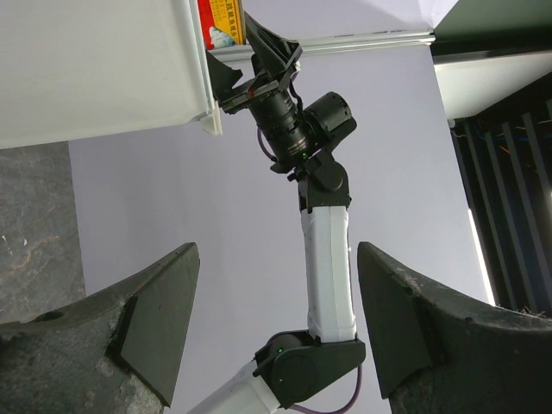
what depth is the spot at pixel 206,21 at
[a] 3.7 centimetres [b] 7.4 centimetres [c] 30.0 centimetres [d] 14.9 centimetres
[c]

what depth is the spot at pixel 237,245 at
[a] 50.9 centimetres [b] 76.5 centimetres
[b]

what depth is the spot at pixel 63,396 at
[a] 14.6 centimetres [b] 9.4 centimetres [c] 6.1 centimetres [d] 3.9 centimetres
[c]

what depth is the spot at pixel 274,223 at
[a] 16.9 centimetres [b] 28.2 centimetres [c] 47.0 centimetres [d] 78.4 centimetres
[d]

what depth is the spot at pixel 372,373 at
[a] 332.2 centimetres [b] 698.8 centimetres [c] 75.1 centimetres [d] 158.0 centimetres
[c]

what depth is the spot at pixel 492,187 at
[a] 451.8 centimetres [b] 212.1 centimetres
[b]

